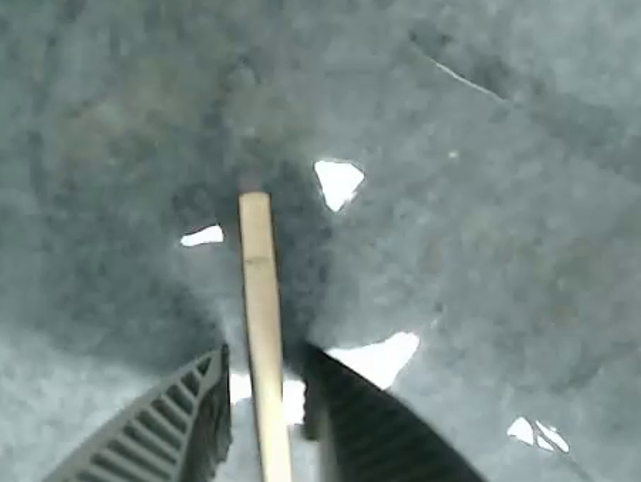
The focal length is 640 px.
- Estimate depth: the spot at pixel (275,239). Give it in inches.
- That's 4.1 inches.
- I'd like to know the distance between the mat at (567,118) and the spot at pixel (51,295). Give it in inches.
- Straight line: 3.4 inches.
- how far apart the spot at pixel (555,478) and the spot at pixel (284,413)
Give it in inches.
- Best guess: 2.8 inches.
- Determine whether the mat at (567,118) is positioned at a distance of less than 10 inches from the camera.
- yes
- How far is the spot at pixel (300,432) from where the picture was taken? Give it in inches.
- Depth: 4.9 inches.
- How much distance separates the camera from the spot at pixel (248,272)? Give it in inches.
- Roughly 4.1 inches from the viewpoint.
